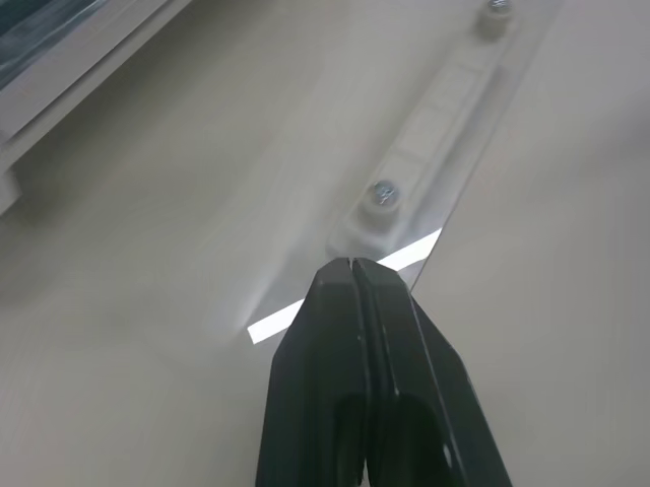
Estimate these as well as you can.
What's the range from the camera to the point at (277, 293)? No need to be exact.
5 inches.
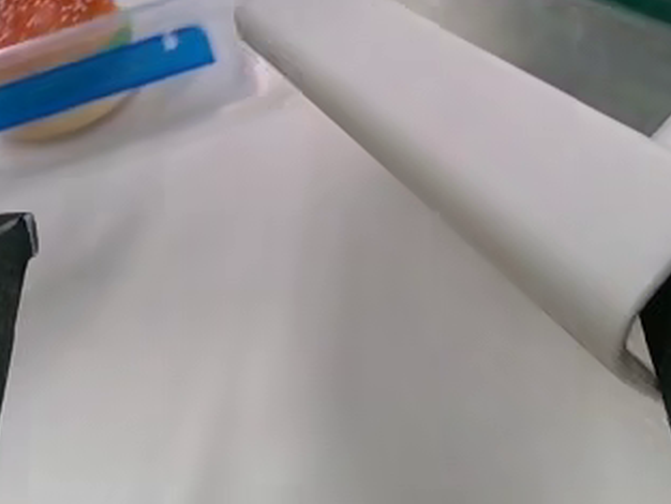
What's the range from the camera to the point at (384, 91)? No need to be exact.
5 inches.
